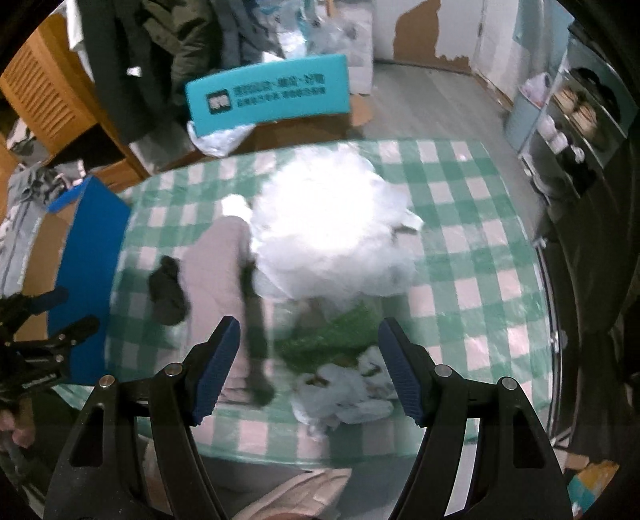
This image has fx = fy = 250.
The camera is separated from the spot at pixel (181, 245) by 30.7 centimeters.
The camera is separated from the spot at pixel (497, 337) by 20.6 centimeters.
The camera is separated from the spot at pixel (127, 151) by 66.2 centimeters.
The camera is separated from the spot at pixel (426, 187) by 29.5 centimeters.
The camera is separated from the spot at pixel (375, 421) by 18.9 centimeters.
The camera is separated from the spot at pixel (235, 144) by 48.4 centimeters.
